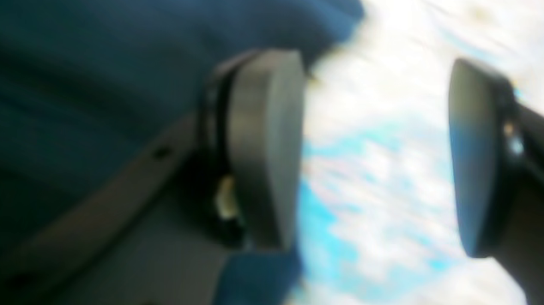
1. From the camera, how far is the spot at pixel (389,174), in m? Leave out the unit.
0.226
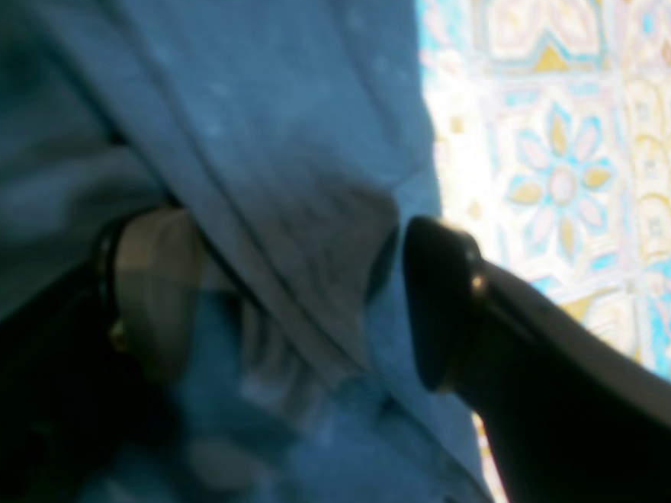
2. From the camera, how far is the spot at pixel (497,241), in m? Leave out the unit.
0.152
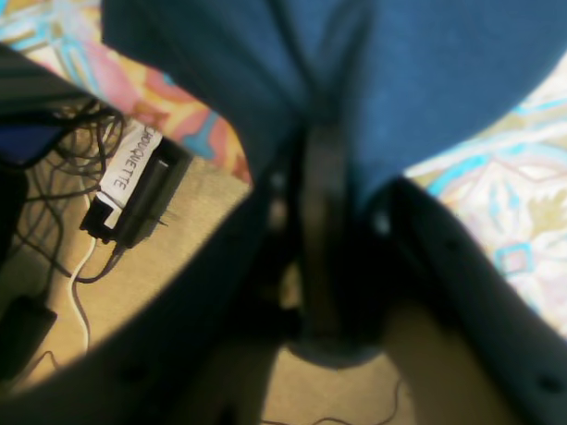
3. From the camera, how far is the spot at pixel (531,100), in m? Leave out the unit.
0.166
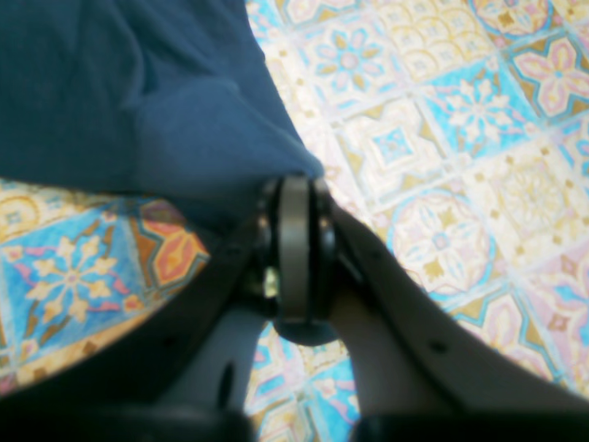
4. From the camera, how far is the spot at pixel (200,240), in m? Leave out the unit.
0.256
